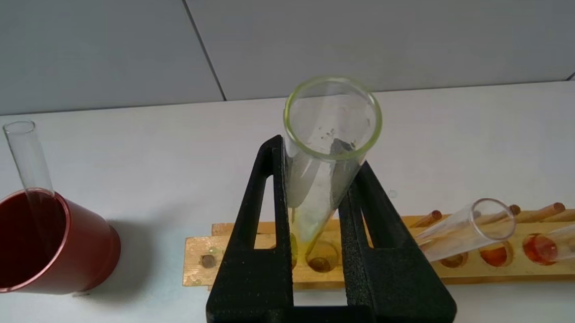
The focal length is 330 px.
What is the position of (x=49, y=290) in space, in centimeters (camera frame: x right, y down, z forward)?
(-19.7, 10.7, 26.6)

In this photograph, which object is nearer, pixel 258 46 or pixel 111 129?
pixel 258 46

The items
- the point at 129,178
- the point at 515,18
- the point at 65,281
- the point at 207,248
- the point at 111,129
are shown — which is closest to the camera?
the point at 207,248

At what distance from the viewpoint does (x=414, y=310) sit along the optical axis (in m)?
0.07

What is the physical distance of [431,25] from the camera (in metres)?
0.31

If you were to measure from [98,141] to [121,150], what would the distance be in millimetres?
36

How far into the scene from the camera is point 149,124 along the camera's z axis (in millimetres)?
404

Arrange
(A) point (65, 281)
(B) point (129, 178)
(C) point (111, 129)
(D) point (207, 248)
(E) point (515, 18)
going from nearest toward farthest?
(D) point (207, 248) < (A) point (65, 281) < (E) point (515, 18) < (B) point (129, 178) < (C) point (111, 129)

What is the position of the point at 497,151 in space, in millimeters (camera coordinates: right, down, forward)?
(227, -10, 356)

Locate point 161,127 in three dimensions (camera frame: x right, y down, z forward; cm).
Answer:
(-15.7, -4.2, 40.2)

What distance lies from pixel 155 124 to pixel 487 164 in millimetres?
386

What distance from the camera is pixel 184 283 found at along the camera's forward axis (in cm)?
23.6

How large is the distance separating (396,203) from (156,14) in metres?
0.29

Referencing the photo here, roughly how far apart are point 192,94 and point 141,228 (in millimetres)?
166

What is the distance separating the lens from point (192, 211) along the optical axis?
0.35 meters

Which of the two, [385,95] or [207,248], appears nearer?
[207,248]

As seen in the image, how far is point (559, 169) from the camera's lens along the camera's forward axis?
0.34 meters

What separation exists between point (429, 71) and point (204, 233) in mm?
304

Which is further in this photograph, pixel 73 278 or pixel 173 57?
pixel 173 57

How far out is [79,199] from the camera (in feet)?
1.21

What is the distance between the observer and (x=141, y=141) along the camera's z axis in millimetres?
394

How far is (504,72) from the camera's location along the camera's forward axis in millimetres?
374

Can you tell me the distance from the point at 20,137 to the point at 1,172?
0.24 m
